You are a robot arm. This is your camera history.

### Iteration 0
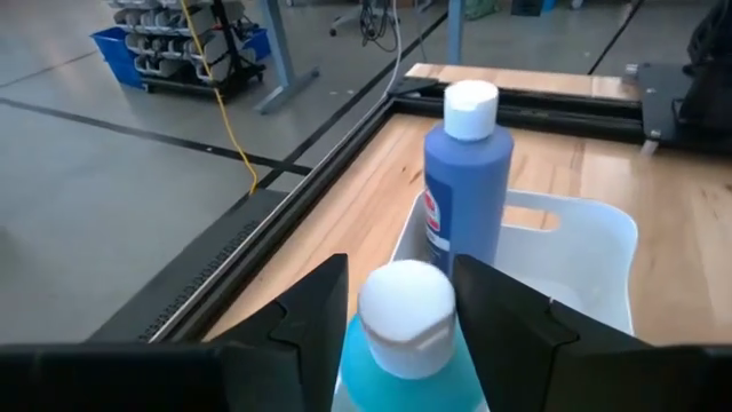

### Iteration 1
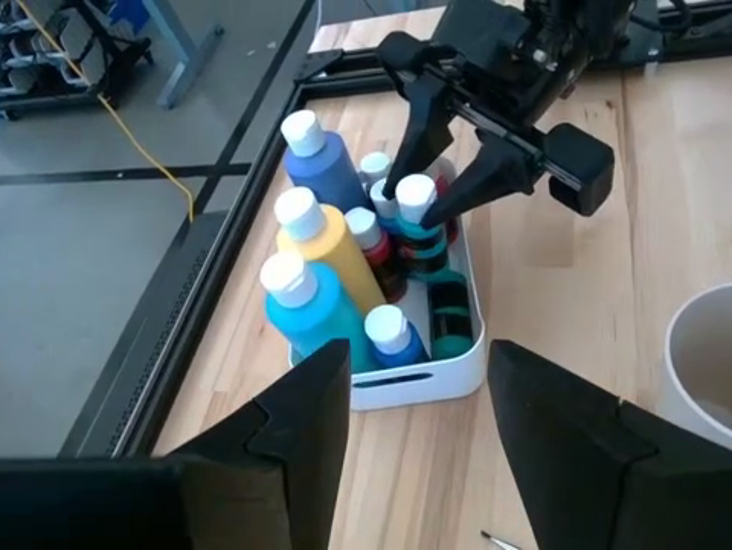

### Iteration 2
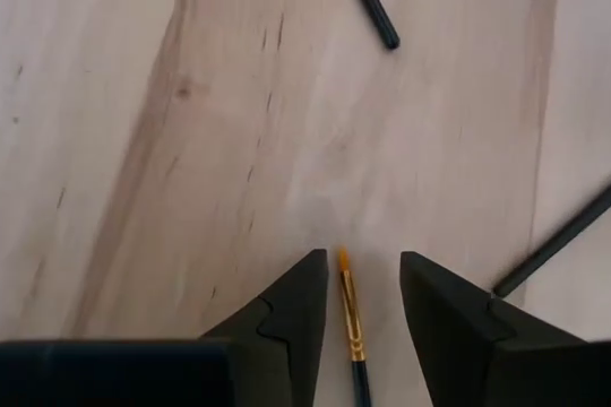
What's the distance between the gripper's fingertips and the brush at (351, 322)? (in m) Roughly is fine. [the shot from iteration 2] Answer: Something like 0.02 m.
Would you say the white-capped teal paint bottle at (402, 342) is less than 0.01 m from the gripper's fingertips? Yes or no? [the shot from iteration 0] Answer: no
